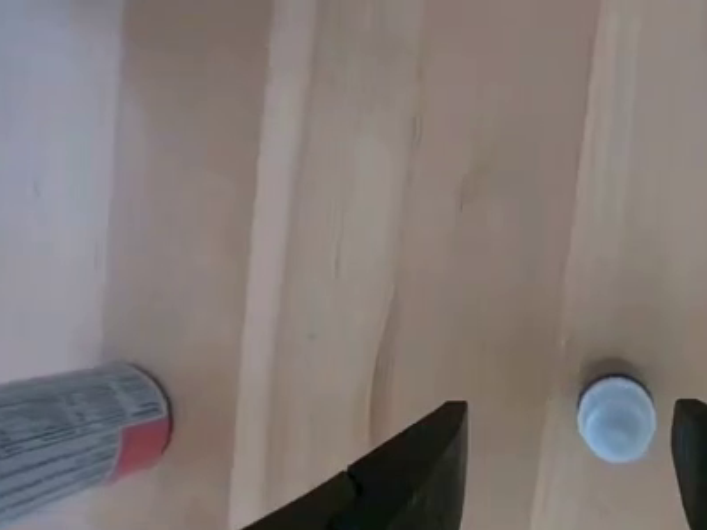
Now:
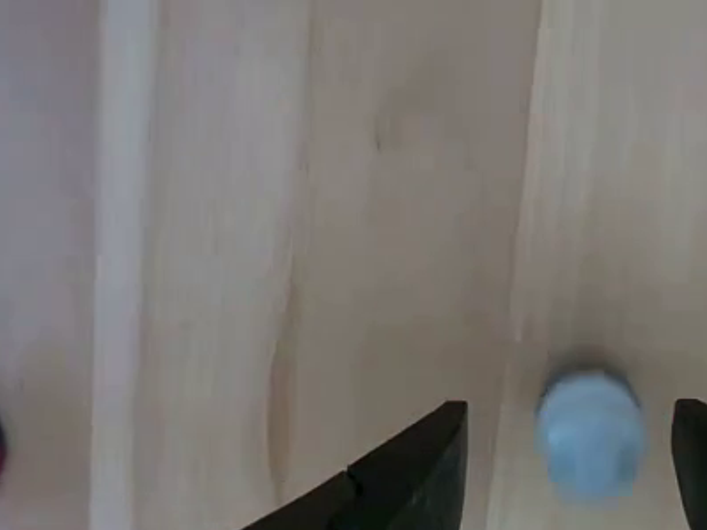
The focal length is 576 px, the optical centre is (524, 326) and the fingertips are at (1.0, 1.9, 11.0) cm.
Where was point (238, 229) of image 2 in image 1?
[353, 264]
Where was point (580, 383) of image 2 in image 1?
[609, 382]
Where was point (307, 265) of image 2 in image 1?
[404, 291]
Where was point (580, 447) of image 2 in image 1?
[610, 431]
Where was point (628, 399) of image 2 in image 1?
[645, 396]
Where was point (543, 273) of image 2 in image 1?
[582, 299]
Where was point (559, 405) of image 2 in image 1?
[593, 398]
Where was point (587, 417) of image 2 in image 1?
[614, 408]
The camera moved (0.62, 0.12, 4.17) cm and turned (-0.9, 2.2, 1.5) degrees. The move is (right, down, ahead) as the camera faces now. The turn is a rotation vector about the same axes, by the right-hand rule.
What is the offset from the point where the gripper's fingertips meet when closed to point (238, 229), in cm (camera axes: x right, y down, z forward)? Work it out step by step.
In image 1: (353, 264)
Lens distortion: small
Without the rotation = (353, 264) rotated by (0.9, -2.2, -1.5) degrees = (327, 259)
Shift in x = 327 - 238 = 89 px
Pixels from centre = 327 - 524 = -197 px
Depth = (focal length * move right - pixels from centre * move ahead) / shift = (576 * 0.62 - (-197) * 4.17) / 89 = (357.12 - (-821.49)) / 89 = 1178.61 / 89 = 13.2 cm
Right of the camera = (x - centre x) * depth / focal length = (238 - 524) * 13.2 / 576 = -6.6 cm
Down from the camera = (y - centre y) * depth / focal length = (229 - 326) * 13.2 / 576 = -2.2 cm
Offset = (right, down, depth) - fingertips = (-6.6, -2.2, 13.2) - (1.0, 1.9, 11.0) = (-7.6, -4.1, 2.2) cm
Between the fingers? no
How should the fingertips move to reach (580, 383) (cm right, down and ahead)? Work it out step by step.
In image 1: (609, 382)
Lens distortion: small
Without the rotation = (609, 382) rotated by (0.9, -2.2, -1.5) degrees = (588, 371)
Shift in y = 371 - 383 = -12 px
Pixels from centre = 371 - 326 = 45 px
Depth = (focal length * move down - pixels from centre * move ahead) / shift = (576 * 0.12 - 45 * 4.17) / (-12) = (69.12 - 187.65) / (-12) = -118.53 / (-12) = 9.9 cm
Right of the camera = (x - centre x) * depth / focal length = (580 - 524) * 9.9 / 576 = 1.0 cm
Down from the camera = (y - centre y) * depth / focal length = (383 - 326) * 9.9 / 576 = 1.0 cm
Offset = (right, down, depth) - fingertips = (1.0, 1.0, 9.9) - (1.0, 1.9, 11.0) = (0.0, -0.9, -1.1) cm
Between the fingers? maybe
